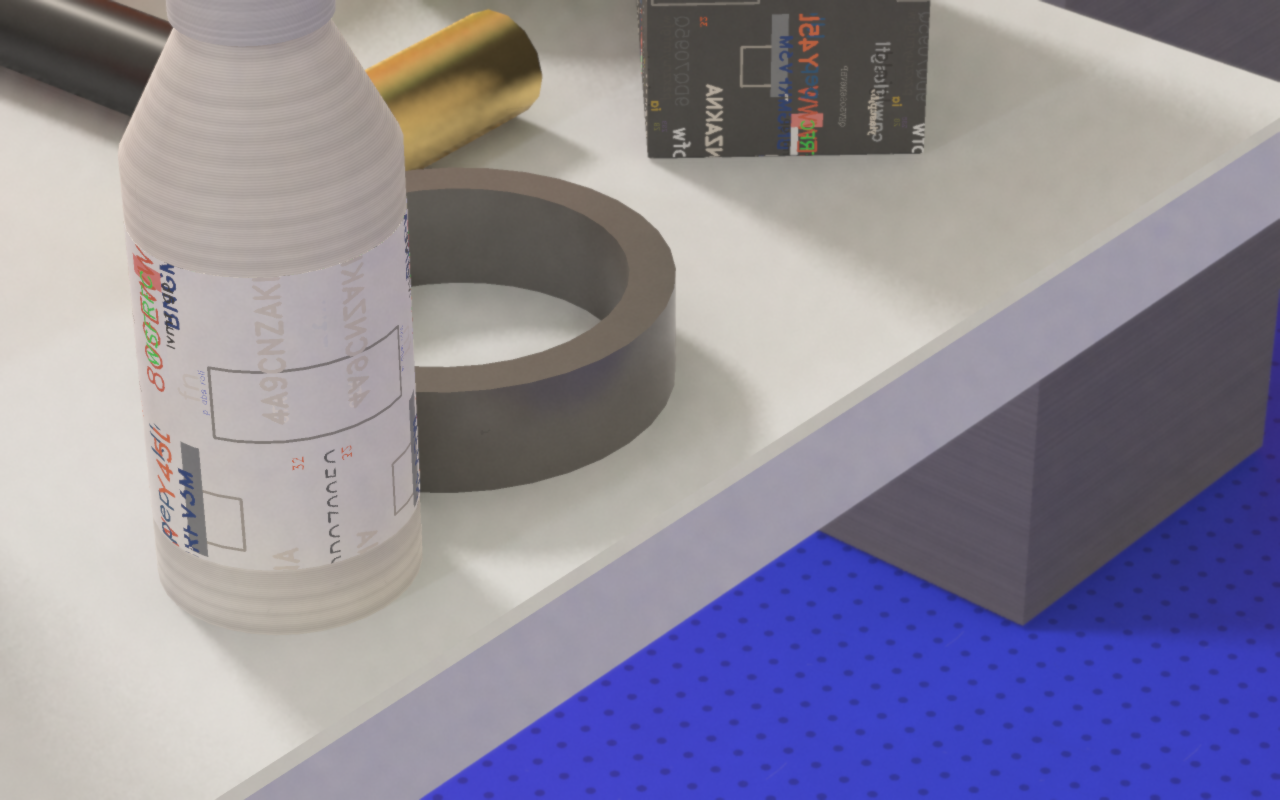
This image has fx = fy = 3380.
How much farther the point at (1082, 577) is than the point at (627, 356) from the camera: 1.507 m.
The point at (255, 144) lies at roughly 0.594 m from the camera.
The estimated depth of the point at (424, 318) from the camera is 0.744 m.
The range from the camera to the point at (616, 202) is 0.739 m.
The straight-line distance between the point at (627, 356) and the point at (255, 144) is 0.121 m.
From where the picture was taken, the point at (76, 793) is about 0.602 m away.
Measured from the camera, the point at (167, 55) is 0.602 m away.
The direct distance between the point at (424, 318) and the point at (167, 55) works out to 0.153 m.
